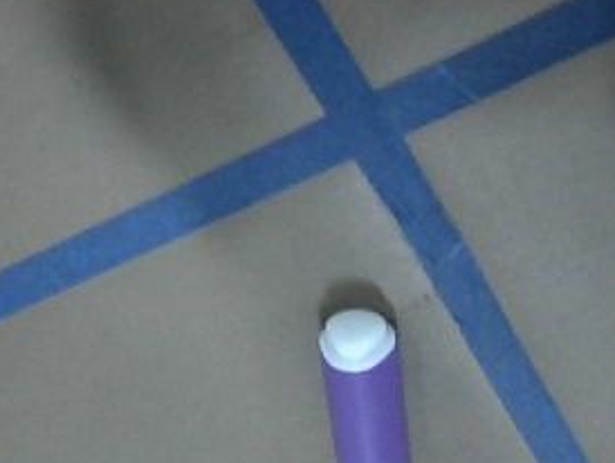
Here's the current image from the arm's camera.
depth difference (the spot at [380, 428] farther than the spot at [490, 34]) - 3.3 cm
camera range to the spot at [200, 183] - 20.0 cm
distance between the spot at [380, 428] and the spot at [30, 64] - 9.8 cm
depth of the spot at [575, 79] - 18.1 cm
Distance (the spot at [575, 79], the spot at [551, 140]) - 1.2 cm
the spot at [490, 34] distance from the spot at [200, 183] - 6.1 cm
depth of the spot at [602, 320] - 20.7 cm
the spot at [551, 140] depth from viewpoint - 18.7 cm
